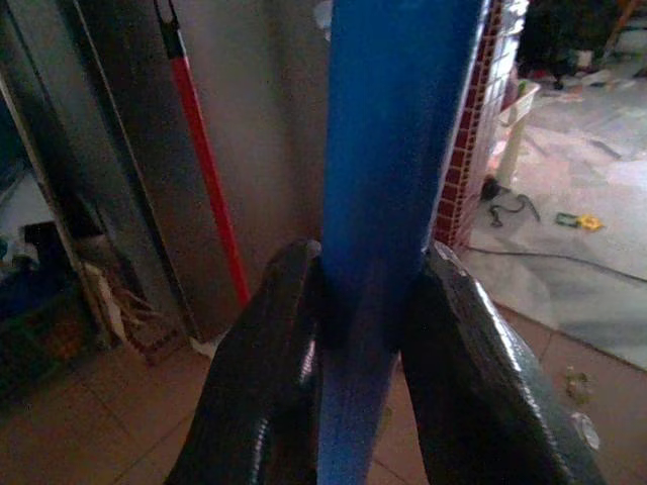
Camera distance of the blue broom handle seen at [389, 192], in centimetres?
6.6
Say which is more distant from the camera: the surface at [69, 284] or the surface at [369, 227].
surface at [69, 284]
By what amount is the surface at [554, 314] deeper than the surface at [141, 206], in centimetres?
34.2
